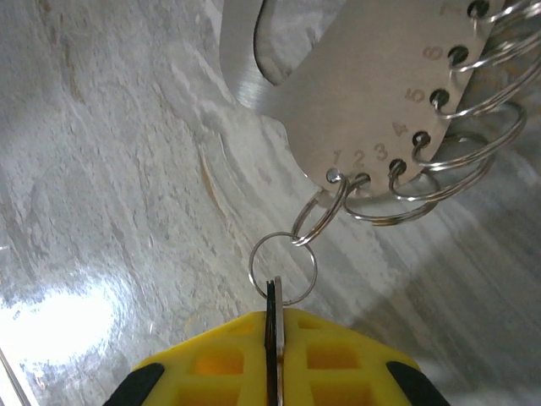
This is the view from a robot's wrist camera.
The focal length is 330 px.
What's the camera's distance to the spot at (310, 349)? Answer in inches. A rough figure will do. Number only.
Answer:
3
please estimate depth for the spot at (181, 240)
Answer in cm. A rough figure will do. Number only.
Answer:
13
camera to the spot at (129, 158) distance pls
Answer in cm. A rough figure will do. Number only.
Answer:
14
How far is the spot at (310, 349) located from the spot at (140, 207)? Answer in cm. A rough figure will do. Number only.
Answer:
10
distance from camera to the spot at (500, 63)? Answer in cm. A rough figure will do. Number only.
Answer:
8
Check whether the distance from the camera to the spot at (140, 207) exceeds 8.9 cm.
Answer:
Yes
